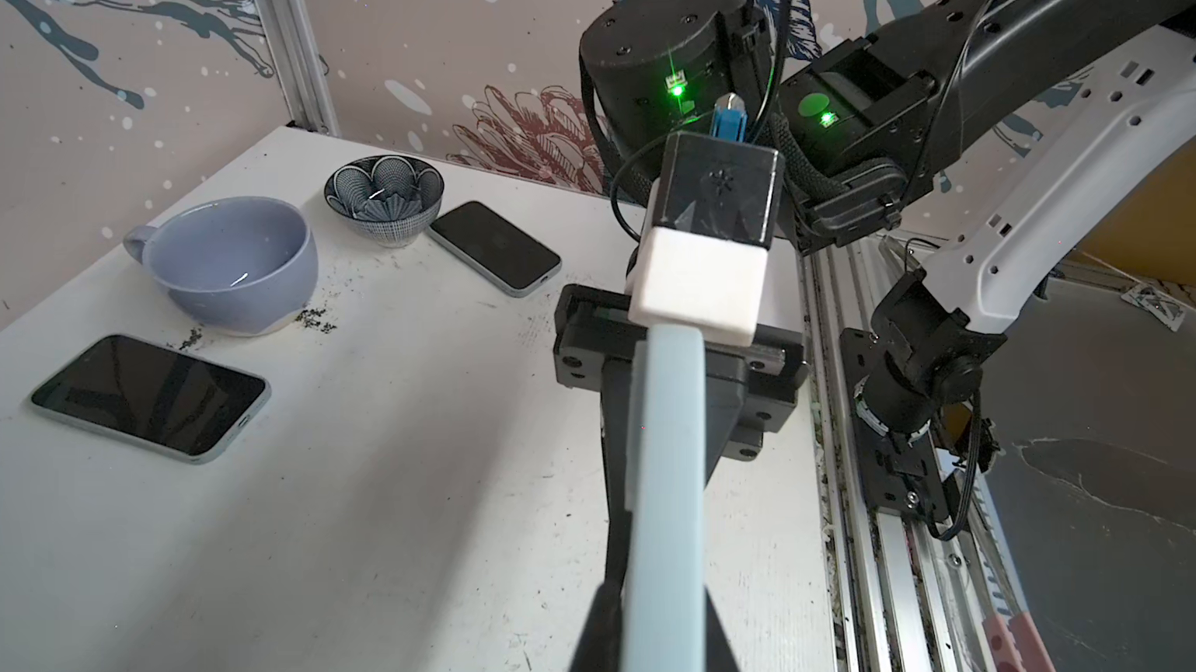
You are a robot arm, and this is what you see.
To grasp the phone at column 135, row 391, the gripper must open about 78 mm.
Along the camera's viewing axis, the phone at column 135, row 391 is 410 mm out.
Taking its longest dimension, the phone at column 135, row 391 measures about 152 mm.
